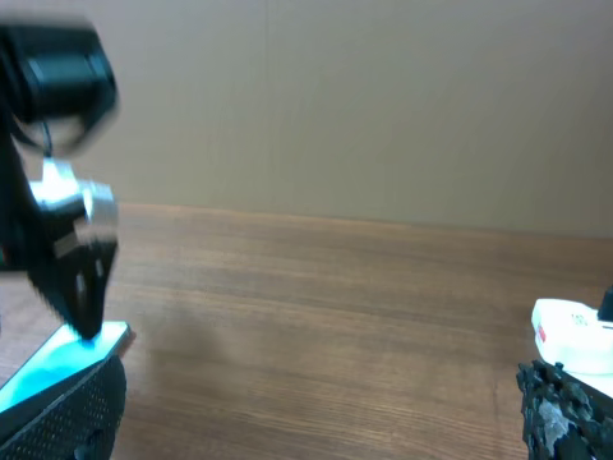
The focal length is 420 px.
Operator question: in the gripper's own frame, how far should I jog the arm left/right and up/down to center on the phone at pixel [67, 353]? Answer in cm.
It's 22.8 cm to the left and 17.8 cm down in the gripper's frame.
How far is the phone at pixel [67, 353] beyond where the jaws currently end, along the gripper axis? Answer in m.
0.209 m.
